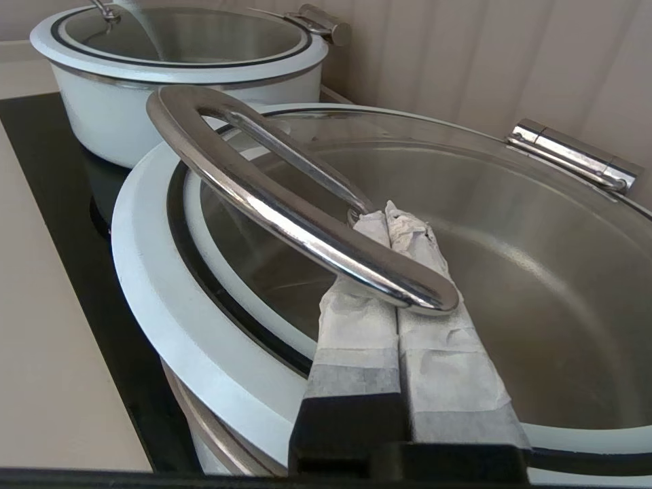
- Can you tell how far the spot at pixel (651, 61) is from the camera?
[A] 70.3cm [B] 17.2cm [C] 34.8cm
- C
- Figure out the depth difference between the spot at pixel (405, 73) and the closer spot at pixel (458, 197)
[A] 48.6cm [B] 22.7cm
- B
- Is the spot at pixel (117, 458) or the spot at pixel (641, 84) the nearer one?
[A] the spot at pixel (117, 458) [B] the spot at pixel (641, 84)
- A
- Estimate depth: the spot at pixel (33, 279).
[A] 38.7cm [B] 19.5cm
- A
